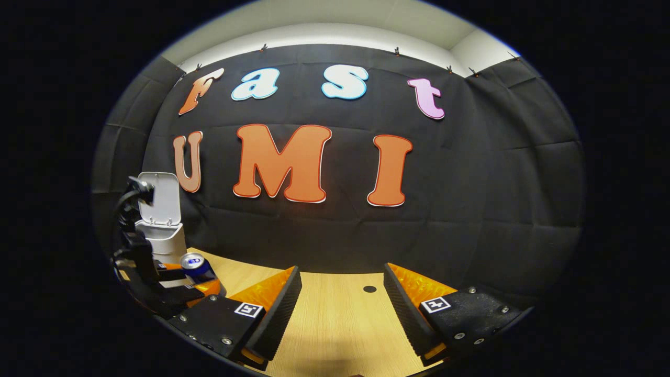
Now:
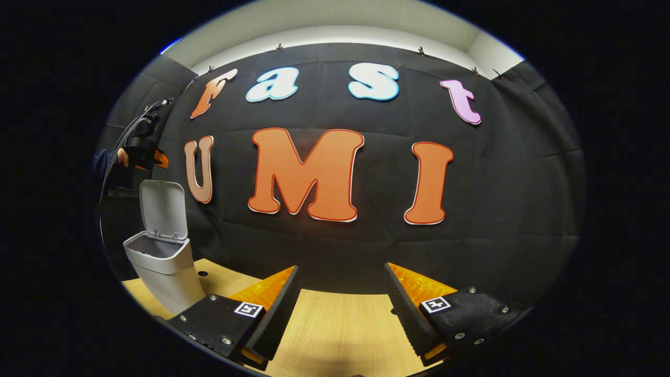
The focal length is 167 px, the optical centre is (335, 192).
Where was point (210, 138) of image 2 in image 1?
[200, 133]
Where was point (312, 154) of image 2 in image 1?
[287, 146]
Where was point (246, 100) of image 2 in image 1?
[231, 98]
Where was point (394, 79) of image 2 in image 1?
[364, 80]
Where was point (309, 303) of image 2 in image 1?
hidden
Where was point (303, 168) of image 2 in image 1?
[280, 158]
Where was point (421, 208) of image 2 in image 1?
[382, 191]
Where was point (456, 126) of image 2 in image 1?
[418, 121]
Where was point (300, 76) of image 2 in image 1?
[280, 76]
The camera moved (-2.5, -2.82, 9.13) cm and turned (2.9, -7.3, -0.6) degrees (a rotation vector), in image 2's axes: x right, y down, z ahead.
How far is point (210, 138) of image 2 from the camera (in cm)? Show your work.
Match in image 1: (200, 133)
Lens distortion: too large to triangulate
Depth ≈ 46.6 cm
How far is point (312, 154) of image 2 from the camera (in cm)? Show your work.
Match in image 1: (287, 146)
Lens distortion: too large to triangulate
Depth ≈ 48.0 cm
